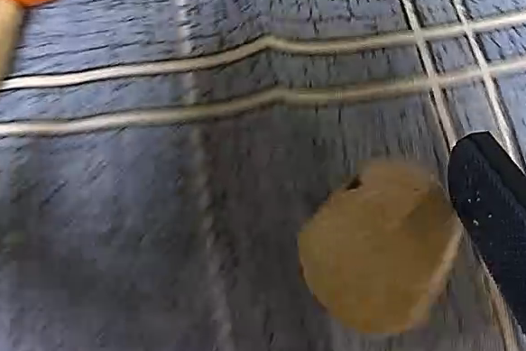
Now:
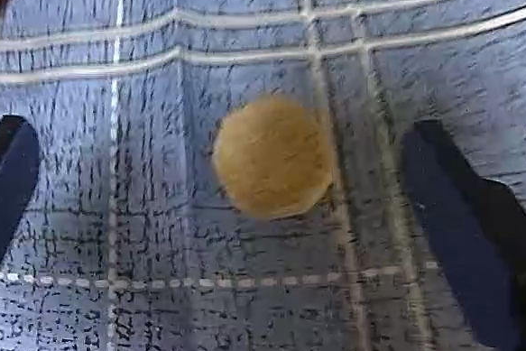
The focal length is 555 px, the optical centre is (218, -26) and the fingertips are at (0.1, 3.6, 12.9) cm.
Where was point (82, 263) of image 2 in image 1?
out of view
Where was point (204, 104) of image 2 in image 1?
[318, 157]
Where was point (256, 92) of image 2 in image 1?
[375, 137]
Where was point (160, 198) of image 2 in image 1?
[281, 284]
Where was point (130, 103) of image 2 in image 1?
[221, 159]
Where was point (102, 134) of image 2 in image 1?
[189, 201]
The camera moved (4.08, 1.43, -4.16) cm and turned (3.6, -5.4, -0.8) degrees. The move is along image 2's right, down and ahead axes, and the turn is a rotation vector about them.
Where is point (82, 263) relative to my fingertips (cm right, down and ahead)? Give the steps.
Match in image 1: out of view, so can't triangulate
Depth ≈ 14.1 cm
Right of the camera ≈ -3.9 cm
Down from the camera ≈ 8.3 cm
Offset = (right, down, depth) − fingertips = (-3.9, 8.3, 14.1) − (0.1, 3.6, 12.9) = (-4.0, 4.7, 1.2) cm
Between the fingers? no
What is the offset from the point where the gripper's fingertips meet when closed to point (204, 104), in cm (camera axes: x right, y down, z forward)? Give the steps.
Match in image 1: (318, 157)
Lens distortion: small
Without the rotation = (318, 157) rotated by (-3.6, 5.4, 0.8) degrees = (373, 203)
Shift in x = 373 − 204 = 169 px
Pixels from centre = 373 − 218 = 155 px
Depth = (focal length × move right − pixels from centre × move ahead) ÷ shift = (555 × 4.08 − 155 × (-4.16)) ÷ 169 = (2264.4 − (-644.8)) ÷ 169 = 2909.2 ÷ 169 = 17.2 cm
Right of the camera = (x − centre x) × depth ÷ focal length = (204 − 218) × 17.2 ÷ 555 = -0.4 cm
Down from the camera = (y − centre y) × depth ÷ focal length = (104 − (-26)) × 17.2 ÷ 555 = 4.0 cm
Offset = (right, down, depth) − fingertips = (-0.4, 4.0, 17.2) − (0.1, 3.6, 12.9) = (-0.5, 0.4, 4.3) cm
Between the fingers? no
